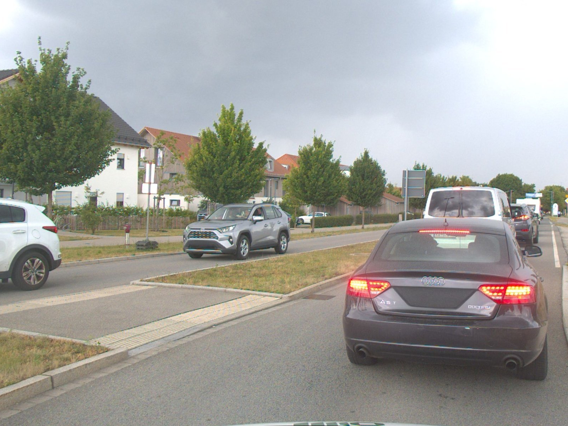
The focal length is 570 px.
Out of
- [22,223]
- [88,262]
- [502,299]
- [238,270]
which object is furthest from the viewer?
[88,262]

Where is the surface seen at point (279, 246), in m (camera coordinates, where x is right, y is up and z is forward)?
(-0.15, -1.09, 19.37)

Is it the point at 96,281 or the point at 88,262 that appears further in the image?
the point at 88,262

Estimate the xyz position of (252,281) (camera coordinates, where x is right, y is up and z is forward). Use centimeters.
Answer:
(-63, -132, 1159)

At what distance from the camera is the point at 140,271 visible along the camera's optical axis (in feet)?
46.7

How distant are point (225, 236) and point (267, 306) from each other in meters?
7.79

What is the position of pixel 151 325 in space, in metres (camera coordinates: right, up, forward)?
(-1.71, -1.38, 7.48)

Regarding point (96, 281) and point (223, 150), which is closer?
point (96, 281)

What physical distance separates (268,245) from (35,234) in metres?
8.78

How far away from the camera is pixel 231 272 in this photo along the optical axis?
12.9 meters

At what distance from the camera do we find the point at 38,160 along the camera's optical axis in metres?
19.1

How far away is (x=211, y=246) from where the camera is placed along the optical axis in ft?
54.6

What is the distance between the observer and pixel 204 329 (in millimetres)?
7311

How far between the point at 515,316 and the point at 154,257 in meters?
15.1

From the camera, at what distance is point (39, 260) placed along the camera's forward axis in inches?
428

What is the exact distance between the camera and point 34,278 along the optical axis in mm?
10779

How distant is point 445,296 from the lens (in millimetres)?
4526

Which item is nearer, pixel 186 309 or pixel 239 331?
pixel 239 331

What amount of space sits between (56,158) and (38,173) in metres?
0.78

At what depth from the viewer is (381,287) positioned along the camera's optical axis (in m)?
4.73

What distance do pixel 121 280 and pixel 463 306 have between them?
30.4 ft

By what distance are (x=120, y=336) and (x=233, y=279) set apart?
15.8ft

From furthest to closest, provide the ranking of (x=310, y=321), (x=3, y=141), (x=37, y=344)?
(x=3, y=141) > (x=310, y=321) > (x=37, y=344)
